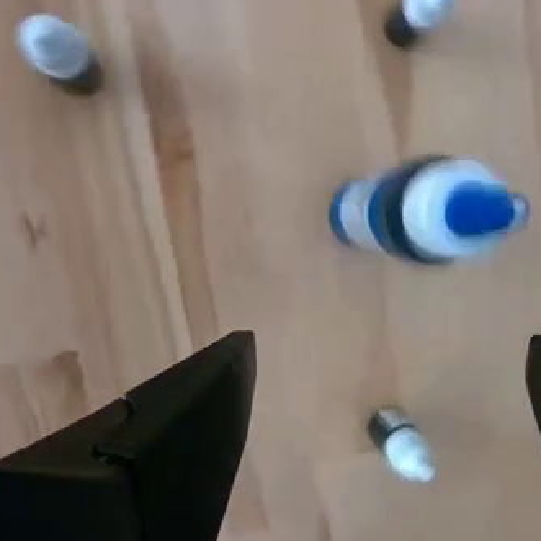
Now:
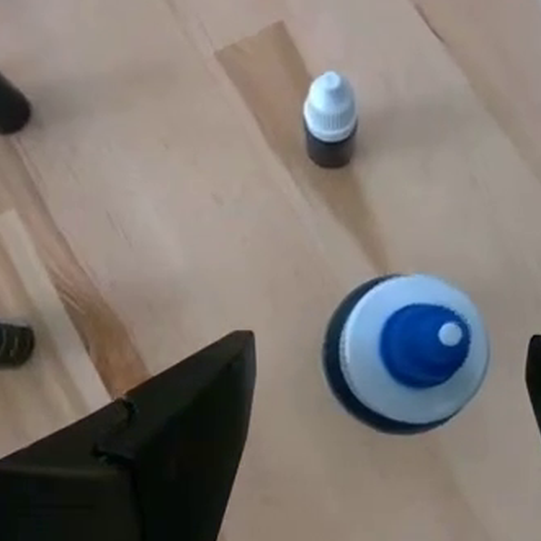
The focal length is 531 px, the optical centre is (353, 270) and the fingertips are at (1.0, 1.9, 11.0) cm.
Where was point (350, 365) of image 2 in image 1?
[415, 210]
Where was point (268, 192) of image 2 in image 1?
[341, 43]
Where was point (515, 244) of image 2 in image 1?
[500, 157]
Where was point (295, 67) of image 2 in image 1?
out of view
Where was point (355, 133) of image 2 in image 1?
[431, 29]
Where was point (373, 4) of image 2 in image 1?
out of view
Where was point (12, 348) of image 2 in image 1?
[91, 81]
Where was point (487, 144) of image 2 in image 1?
[513, 82]
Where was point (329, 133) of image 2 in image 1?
[419, 22]
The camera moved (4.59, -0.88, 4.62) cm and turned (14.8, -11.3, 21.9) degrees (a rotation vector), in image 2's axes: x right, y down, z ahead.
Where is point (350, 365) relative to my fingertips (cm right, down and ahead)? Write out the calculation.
In image 1: (415, 210)
Lens distortion: small
With the camera's turn undone = (415, 210) rotated by (-14.8, 11.3, -21.9) degrees = (521, 305)
Parallax in x = 521 - 350 = 171 px
Pixels from centre = 521 - 353 = 168 px
Depth = (focal length * move right - pixels from centre * move ahead) / parallax = (531 * 4.59 - 168 * 4.62) / 171 = (2437.29 - 776.16) / 171 = 1661.13 / 171 = 9.7 cm
Right of the camera = (x - centre x) * depth / focal length = (350 - 353) * 9.7 / 531 = -0.1 cm
Down from the camera = (y - centre y) * depth / focal length = (365 - 270) * 9.7 / 531 = 1.7 cm
Offset = (right, down, depth) - fingertips = (-0.1, 1.7, 9.7) - (1.0, 1.9, 11.0) = (-1.1, -0.2, -1.3) cm
Is that point where the fingertips would close? yes
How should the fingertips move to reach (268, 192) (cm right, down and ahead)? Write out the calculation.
In image 1: (341, 43)
Lens distortion: small
With the camera's turn undone = (341, 43) rotated by (-14.8, 11.3, -21.9) degrees = (388, 189)
Parallax in x = 388 - 268 = 120 px
Pixels from centre = 388 - 353 = 35 px
Depth = (focal length * move right - pixels from centre * move ahead) / parallax = (531 * 4.59 - 35 * 4.62) / 120 = (2437.29 - 161.7) / 120 = 2275.59 / 120 = 19.0 cm
Right of the camera = (x - centre x) * depth / focal length = (268 - 353) * 19.0 / 531 = -3.0 cm
Down from the camera = (y - centre y) * depth / focal length = (192 - 270) * 19.0 / 531 = -2.8 cm
Offset = (right, down, depth) - fingertips = (-3.0, -2.8, 19.0) - (1.0, 1.9, 11.0) = (-4.0, -4.7, 8.0) cm
Is that point where the fingertips would close? no
